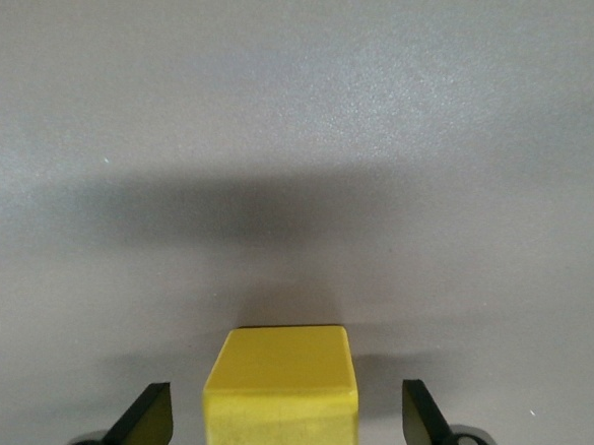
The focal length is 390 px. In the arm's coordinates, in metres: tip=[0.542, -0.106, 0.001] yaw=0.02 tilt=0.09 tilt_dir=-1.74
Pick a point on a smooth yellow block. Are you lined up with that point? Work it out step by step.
Smooth yellow block: pixel (280, 395)
Where the gripper would land: (287, 388)
Error right in the image ≈ 0.000 m
Error up in the image ≈ 0.022 m
Image right, in the arm's axes = (cos(yaw), sin(yaw)) = (cos(0.02), sin(0.02)) = (1.000, 0.020)
Image up, in the arm's axes = (-sin(yaw), cos(yaw)) = (-0.020, 1.000)
Move = error right * image right + error up * image up = 0.000 * (1.000, 0.020) + 0.022 * (-0.020, 1.000) = (0.000, 0.022) m
New position = tip + move = (0.542, -0.106) + (0.000, 0.022) = (0.542, -0.084) m
Distance to move = sqrt(0.000^2 + 0.022^2) = 0.022 m
Lined up (within 0.02 m)? 0.022 >= 0.02, so no
